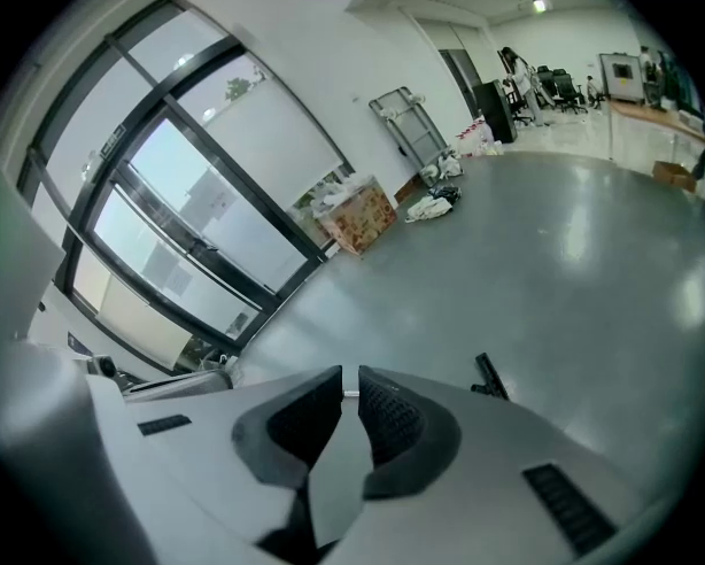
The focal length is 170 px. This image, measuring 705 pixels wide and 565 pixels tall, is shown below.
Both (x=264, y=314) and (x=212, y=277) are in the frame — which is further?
(x=264, y=314)

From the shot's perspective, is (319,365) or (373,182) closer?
(319,365)

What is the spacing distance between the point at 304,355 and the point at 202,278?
133.8cm

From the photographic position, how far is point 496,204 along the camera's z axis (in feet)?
3.352

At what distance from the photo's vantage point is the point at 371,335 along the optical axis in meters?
1.014

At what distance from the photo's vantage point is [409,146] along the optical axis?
1518mm

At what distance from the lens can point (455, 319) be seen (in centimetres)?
77.6

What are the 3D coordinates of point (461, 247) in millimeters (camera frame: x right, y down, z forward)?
(710, -230, 1018)

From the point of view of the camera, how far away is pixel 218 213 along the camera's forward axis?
1348mm

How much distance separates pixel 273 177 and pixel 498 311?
204.1 cm

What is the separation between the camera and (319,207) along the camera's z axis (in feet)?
5.428

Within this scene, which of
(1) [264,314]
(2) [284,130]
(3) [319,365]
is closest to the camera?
(3) [319,365]

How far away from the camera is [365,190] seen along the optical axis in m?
1.465

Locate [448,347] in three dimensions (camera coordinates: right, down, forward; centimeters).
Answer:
(44.4, 30.0, 71.7)

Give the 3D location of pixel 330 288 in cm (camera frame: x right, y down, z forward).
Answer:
(-20.9, 5.9, 160.5)

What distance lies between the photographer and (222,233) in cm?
142.8

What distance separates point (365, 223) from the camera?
158.3cm

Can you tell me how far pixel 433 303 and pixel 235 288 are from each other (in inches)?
72.69

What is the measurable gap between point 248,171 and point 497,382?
2275 millimetres

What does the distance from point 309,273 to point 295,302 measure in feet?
1.257

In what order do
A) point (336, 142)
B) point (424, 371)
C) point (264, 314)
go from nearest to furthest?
point (424, 371)
point (336, 142)
point (264, 314)

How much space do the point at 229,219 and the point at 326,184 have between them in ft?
3.548
